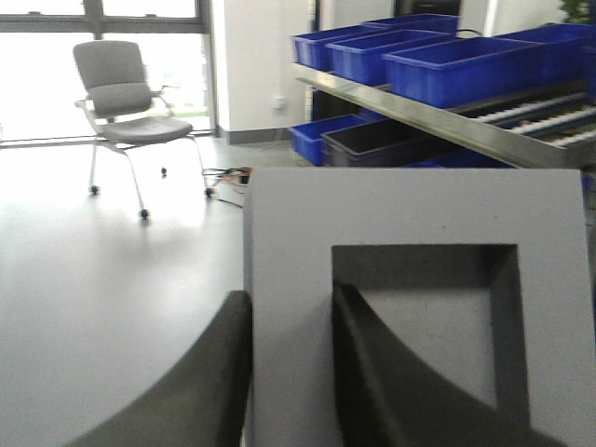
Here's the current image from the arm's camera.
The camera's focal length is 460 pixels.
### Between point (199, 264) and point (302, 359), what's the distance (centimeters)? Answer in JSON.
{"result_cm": 209.1}

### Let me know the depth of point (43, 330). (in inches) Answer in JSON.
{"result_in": 66.5}

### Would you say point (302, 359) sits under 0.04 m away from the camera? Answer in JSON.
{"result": false}

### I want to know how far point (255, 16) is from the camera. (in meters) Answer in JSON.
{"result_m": 3.513}

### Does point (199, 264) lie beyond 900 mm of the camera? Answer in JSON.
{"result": true}

